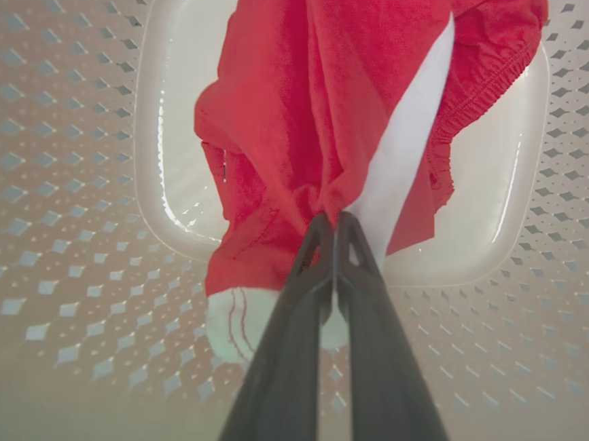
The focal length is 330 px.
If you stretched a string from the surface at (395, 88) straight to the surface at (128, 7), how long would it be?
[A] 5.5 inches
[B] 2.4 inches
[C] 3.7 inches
A
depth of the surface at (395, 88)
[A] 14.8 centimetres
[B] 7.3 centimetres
A
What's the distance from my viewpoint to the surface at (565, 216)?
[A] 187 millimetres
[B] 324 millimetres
A
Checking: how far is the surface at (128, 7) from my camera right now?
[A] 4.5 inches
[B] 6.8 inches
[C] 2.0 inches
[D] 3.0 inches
B
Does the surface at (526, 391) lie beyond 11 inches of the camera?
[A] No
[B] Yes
A
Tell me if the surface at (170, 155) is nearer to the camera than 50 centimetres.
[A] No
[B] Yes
B
